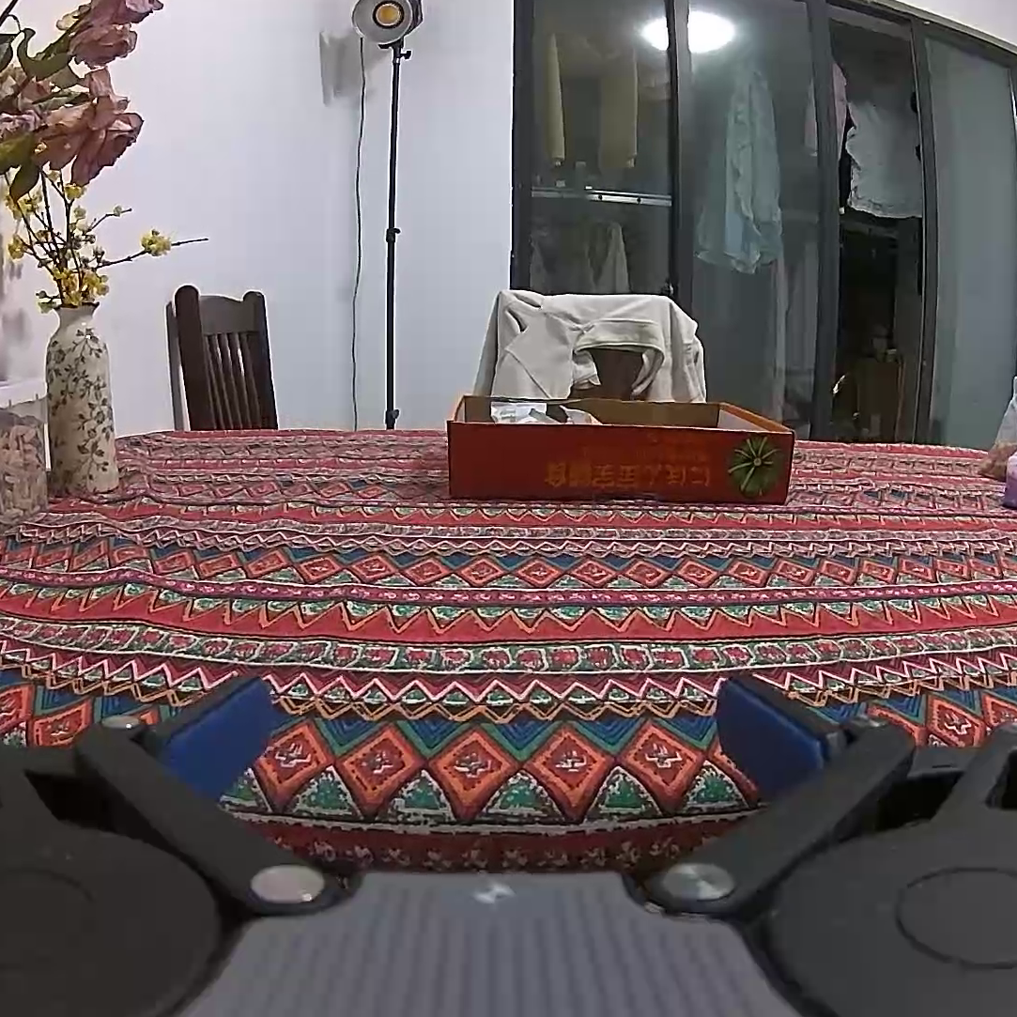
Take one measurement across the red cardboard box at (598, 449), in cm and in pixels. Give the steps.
True size: about 32.0 cm
Edges: (447, 447), (791, 453)
Size in pixels = sqrt((791 - 447)^2 + (453 - 447)^2) = 344 px
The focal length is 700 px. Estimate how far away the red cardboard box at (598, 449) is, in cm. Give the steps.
Distance = focal length * true size / size in pixels = 700 * 32.0 / 344 = 65.1 cm
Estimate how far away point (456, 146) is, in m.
2.007
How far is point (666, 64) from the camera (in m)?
2.091
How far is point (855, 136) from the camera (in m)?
2.631
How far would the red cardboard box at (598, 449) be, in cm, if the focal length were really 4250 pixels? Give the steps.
Distance = focal length * true size / size in pixels = 4250 * 32.0 / 344 = 395.3 cm
